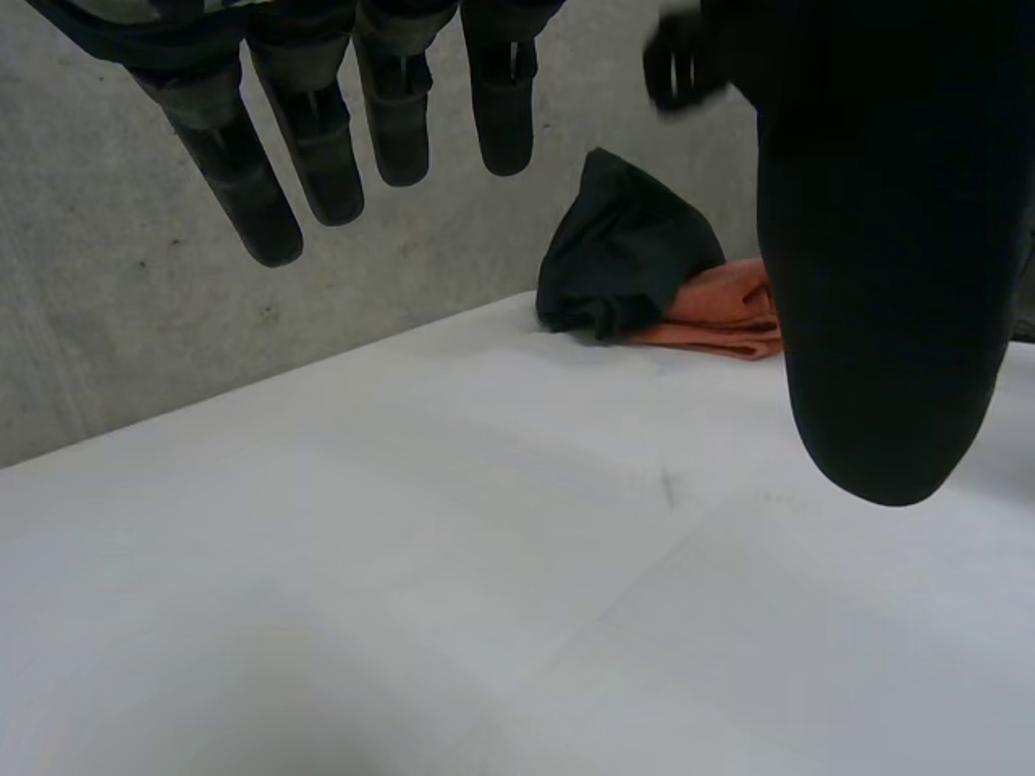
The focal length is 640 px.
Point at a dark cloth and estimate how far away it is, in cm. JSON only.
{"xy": [631, 241], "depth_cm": 70.8}
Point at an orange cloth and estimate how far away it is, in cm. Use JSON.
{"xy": [720, 314], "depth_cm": 62.4}
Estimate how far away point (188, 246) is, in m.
0.650
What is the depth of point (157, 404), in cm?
66.0
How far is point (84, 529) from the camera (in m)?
0.448
